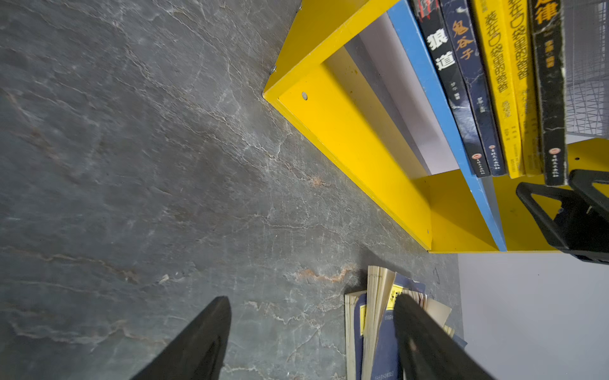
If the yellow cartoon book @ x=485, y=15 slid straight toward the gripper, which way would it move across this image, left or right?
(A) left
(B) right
A

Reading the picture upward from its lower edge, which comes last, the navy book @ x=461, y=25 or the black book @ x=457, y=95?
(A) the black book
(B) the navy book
B

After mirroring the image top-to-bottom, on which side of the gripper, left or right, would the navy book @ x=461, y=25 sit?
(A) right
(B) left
A

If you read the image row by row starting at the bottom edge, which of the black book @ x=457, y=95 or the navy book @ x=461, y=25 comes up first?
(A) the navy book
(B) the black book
B

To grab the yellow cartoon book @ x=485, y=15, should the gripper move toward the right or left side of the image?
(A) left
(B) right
B

